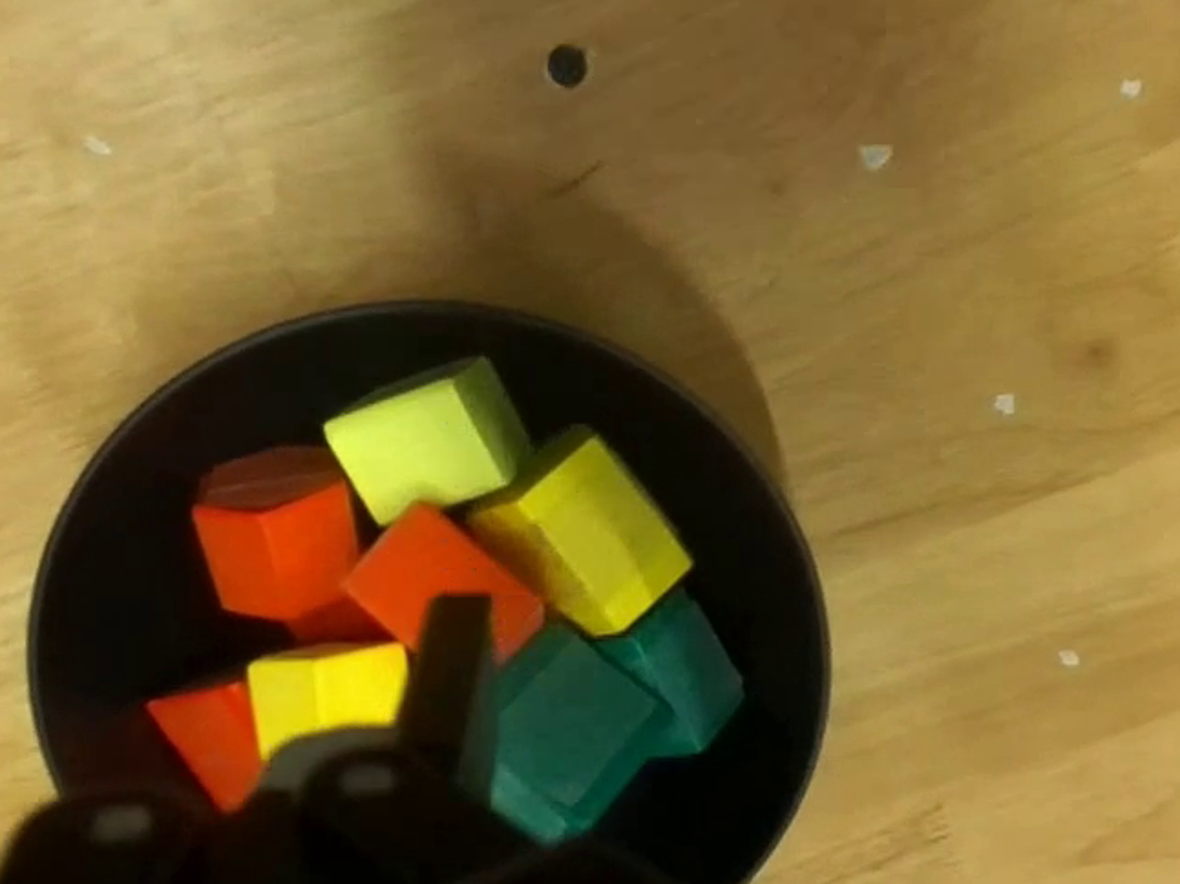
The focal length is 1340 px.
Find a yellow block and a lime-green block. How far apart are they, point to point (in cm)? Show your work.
Yellow block: at (570, 526), depth ≈ 29.8 cm
Lime-green block: at (431, 444), depth ≈ 29.5 cm
Difference across the image ≈ 3.5 cm
Depth difference = 29.8 − 29.5 = 0.3 cm
Straight-line distance = √(difference across the image² + depth difference²) = √(3.5² + 0.3²) = 3.5 cm
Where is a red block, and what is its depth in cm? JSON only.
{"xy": [424, 563], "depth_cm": 29.6}
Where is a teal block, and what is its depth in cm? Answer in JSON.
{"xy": [667, 649], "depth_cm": 31.5}
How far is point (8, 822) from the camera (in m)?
0.36
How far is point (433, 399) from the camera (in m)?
0.29
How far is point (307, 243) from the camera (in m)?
0.32
